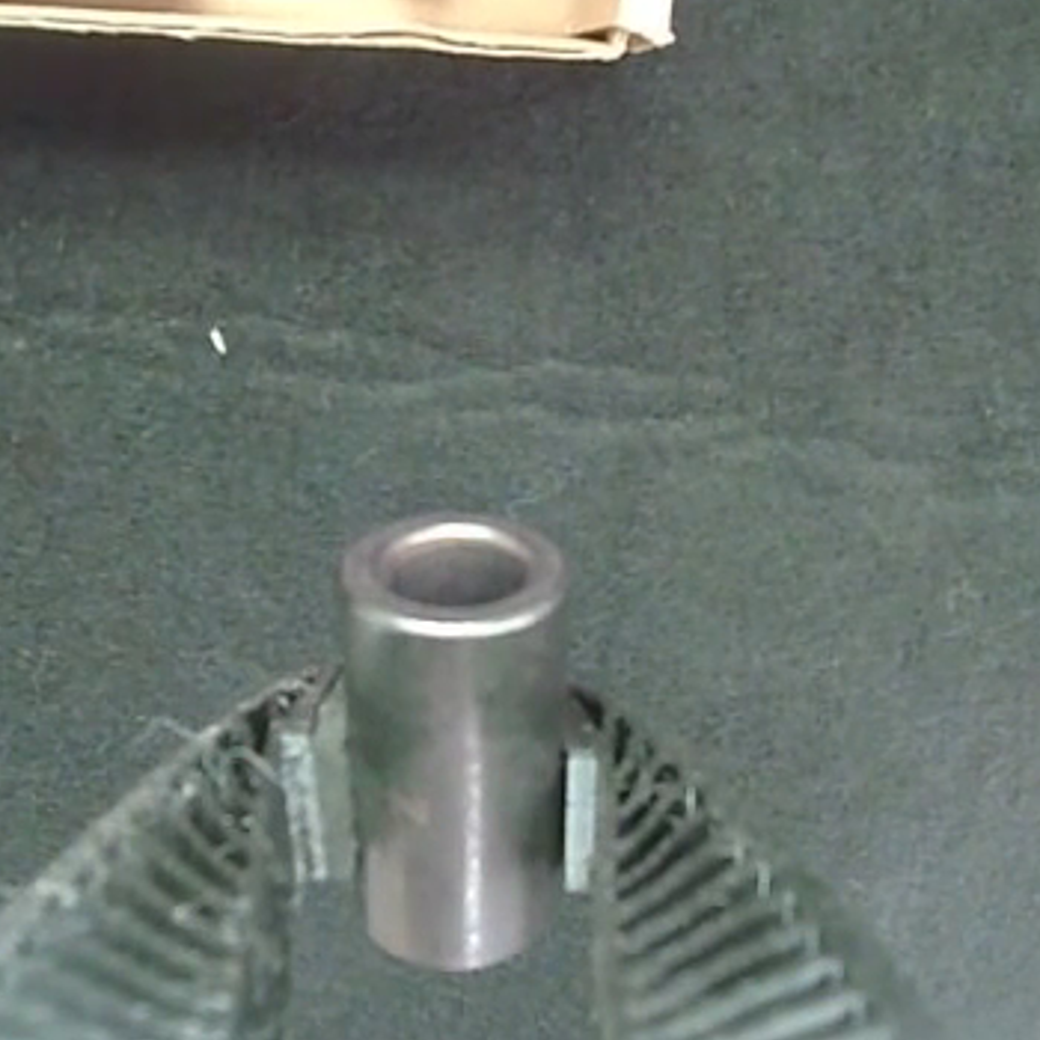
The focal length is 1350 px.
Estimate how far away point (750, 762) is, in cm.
23.9
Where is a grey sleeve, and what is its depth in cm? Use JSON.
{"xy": [453, 738], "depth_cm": 11.4}
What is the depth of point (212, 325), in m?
0.219
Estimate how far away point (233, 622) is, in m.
0.236
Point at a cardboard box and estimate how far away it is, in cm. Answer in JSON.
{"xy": [135, 13], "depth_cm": 17.8}
